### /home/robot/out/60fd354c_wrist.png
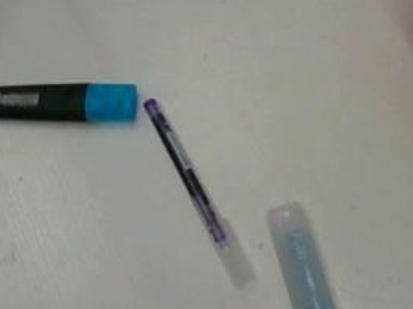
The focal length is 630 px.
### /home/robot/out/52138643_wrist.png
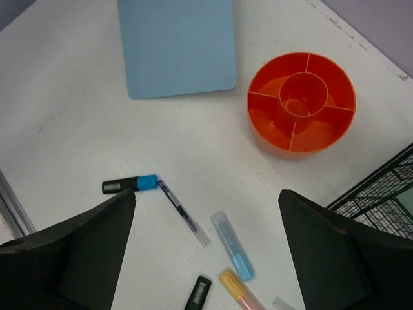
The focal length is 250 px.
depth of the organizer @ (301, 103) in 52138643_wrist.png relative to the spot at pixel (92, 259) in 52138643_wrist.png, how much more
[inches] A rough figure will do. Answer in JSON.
{"value_in": 13}
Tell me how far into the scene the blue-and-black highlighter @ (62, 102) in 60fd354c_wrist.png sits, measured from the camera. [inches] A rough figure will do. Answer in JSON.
{"value_in": 17}
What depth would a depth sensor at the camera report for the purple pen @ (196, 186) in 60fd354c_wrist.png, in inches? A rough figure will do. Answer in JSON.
{"value_in": 16}
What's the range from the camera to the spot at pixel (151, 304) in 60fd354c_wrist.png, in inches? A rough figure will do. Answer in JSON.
{"value_in": 15}
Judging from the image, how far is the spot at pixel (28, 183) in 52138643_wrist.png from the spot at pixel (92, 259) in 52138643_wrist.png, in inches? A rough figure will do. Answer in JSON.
{"value_in": 20}
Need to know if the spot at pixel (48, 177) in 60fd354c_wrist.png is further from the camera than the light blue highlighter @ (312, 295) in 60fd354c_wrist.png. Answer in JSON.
{"value": true}
